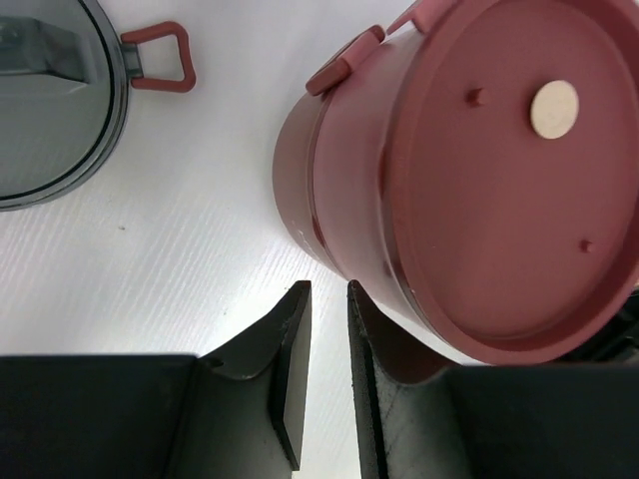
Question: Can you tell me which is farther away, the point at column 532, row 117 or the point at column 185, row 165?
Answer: the point at column 185, row 165

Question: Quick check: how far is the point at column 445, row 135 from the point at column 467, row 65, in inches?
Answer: 1.0 inches

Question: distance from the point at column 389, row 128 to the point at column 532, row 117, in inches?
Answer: 2.6 inches

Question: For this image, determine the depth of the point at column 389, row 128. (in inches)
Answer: 4.8 inches

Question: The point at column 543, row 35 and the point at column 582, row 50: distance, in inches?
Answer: 0.9 inches

